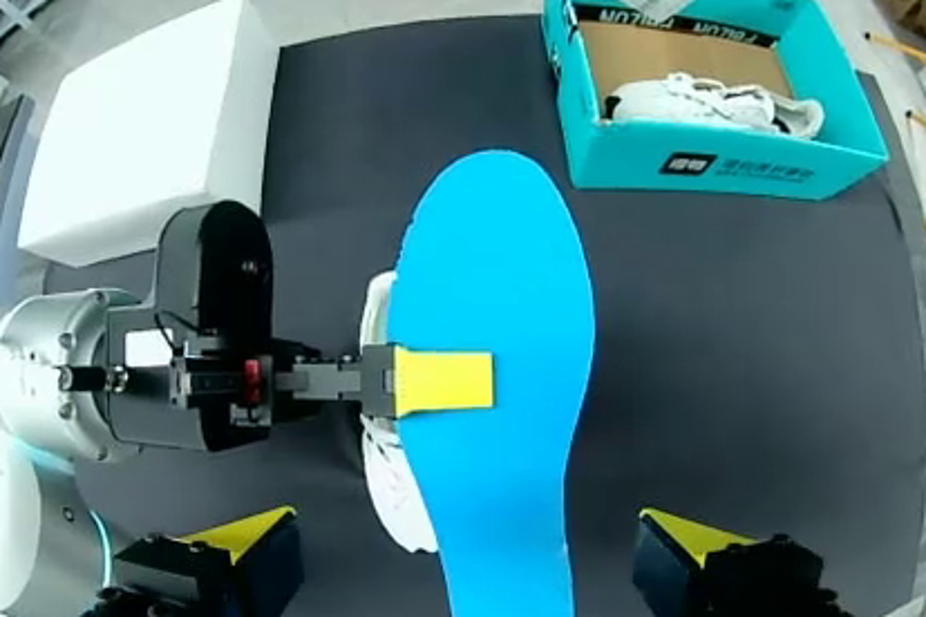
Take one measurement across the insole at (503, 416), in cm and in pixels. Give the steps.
True size ~ 7.1 cm
Edges: (405, 416), (578, 416)
Apparent size = 578 - 405 = 173 px
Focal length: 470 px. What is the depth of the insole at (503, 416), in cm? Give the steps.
Depth = focal length * true size / apparent size = 470 * 7.1 / 173 = 19.3 cm
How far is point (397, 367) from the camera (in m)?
0.170
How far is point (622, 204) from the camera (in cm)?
53.4
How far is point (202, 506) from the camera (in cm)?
52.5
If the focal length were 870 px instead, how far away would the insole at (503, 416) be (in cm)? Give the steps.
Depth = focal length * true size / apparent size = 870 * 7.1 / 173 = 35.7 cm
